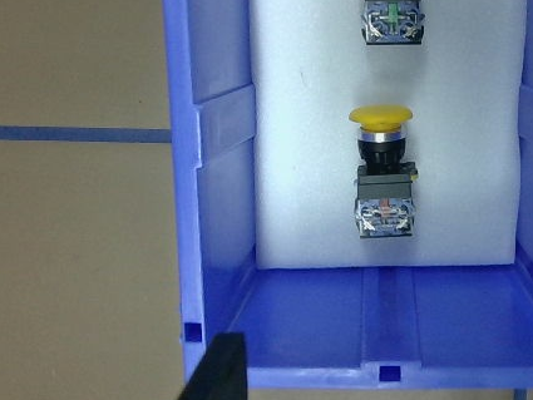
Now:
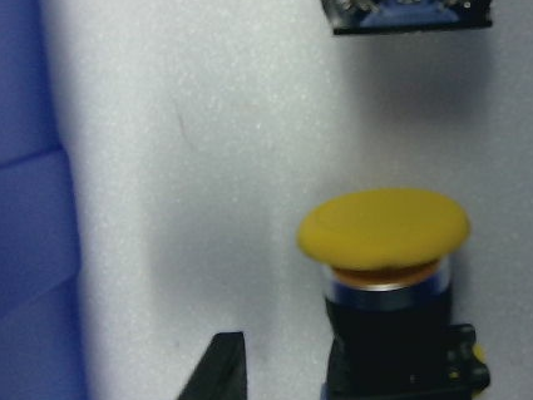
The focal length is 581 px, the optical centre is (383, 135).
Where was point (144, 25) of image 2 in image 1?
[290, 36]
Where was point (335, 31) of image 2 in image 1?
[367, 43]
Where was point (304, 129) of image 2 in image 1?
[350, 80]
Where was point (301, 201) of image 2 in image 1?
[347, 109]
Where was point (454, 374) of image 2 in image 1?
[405, 171]
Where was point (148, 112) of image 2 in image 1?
[289, 70]
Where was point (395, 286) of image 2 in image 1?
[384, 133]
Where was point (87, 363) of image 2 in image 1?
[255, 174]
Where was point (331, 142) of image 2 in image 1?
[361, 85]
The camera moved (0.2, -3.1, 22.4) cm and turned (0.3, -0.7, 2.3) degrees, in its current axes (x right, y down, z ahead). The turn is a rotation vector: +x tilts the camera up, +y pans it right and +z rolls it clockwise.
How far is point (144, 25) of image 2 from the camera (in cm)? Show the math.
In image 1: (290, 36)
Lens distortion: small
Corrected for the turn = (290, 36) rotated by (-0.3, 0.7, -2.3) degrees = (294, 43)
Shift in x = 294 - 144 = 150 px
Pixels from centre = 294 - 383 = -89 px
Depth = (focal length * move right - pixels from centre * move ahead) / shift = (581 * 0.2 - (-89) * 22.4) / 150 = (116.2 - (-1993.6)) / 150 = 2109.8 / 150 = 14.1 cm
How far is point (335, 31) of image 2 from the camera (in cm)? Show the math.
In image 1: (367, 43)
Lens distortion: small
Corrected for the turn = (367, 43) rotated by (-0.3, 0.7, -2.3) degrees = (370, 47)
Shift in x = 370 - 335 = 35 px
Pixels from centre = 370 - 383 = -13 px
Depth = (focal length * move right - pixels from centre * move ahead) / shift = (581 * 0.2 - (-13) * 22.4) / 35 = (116.2 - (-291.2)) / 35 = 407.4 / 35 = 11.6 cm
